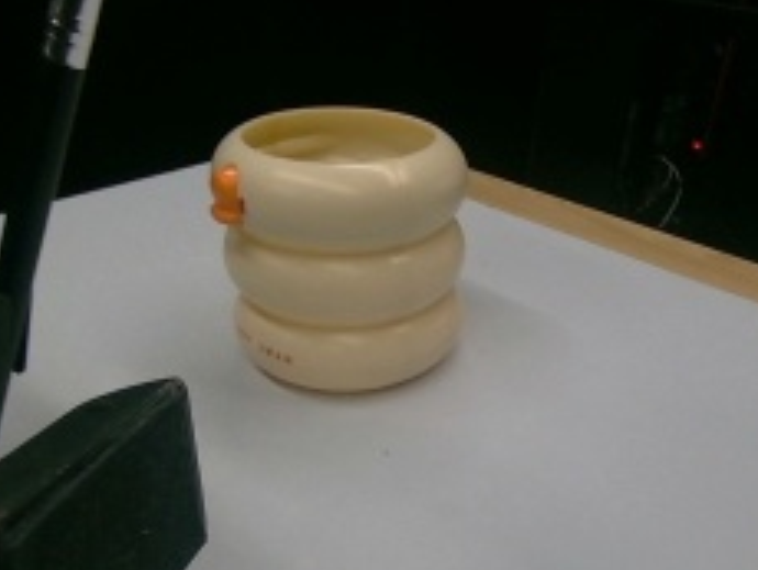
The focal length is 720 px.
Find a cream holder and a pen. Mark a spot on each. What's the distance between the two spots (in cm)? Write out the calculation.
Cream holder: at (337, 179), depth ≈ 25.3 cm
Pen: at (37, 196), depth ≈ 14.1 cm
Gap in the image plane ≈ 5.0 cm
Depth gap = 25.3 - 14.1 = 11.2 cm
Distance = √(gap in the image plane² + depth gap²) = √(5.0² + 11.2²) = 12.3 cm
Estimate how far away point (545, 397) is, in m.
0.32
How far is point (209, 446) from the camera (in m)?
0.28
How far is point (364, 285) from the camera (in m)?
0.28
